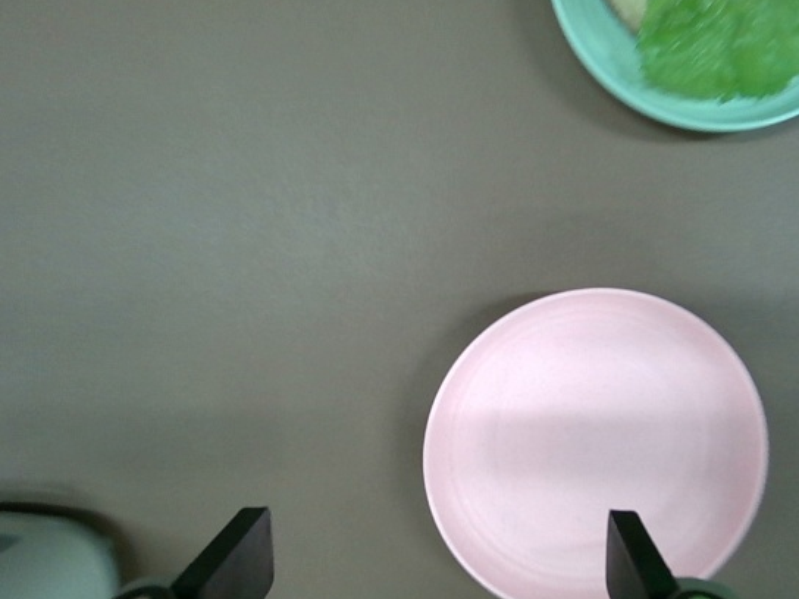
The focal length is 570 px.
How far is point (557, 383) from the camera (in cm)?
34.9
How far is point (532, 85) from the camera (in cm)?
33.6
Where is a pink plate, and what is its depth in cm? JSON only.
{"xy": [598, 400], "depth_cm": 35.0}
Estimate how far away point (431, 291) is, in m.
0.348
